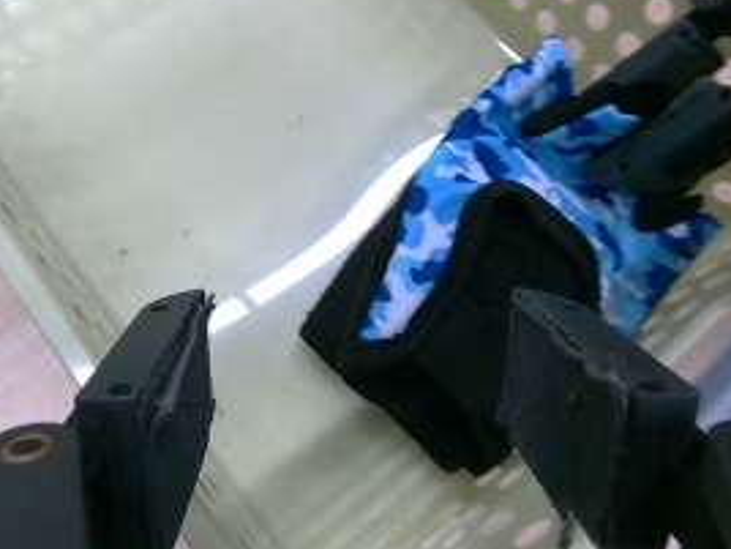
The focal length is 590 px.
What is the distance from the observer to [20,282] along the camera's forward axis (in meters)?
0.116

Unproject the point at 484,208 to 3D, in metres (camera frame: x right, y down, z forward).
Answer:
(0.033, -0.018, 0.169)

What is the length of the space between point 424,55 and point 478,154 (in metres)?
0.089

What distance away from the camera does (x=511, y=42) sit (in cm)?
25.4

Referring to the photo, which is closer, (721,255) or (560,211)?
(560,211)

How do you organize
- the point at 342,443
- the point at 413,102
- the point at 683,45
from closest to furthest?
the point at 683,45 → the point at 342,443 → the point at 413,102

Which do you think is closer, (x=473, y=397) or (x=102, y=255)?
(x=473, y=397)

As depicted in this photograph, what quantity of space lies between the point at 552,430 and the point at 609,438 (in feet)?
0.048

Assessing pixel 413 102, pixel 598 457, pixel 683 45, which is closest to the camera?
pixel 598 457

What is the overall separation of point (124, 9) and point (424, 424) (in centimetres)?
19.8

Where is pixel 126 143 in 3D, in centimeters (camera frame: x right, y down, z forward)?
(-8.8, -4.8, 21.3)

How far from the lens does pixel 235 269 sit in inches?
8.01

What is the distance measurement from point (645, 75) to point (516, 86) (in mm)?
34

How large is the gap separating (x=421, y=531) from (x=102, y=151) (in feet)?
0.559

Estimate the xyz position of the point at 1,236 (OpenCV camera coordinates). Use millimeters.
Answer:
(-77, -8, 118)

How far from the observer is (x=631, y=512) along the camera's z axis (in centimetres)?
7.3

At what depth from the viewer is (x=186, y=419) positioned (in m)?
0.081

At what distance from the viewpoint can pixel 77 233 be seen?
0.647ft

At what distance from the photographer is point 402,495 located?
0.187 m

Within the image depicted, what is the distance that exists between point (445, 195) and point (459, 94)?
8.9cm

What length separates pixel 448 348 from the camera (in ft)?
0.558

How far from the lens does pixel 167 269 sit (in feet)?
0.653

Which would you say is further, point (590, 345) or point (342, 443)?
point (342, 443)
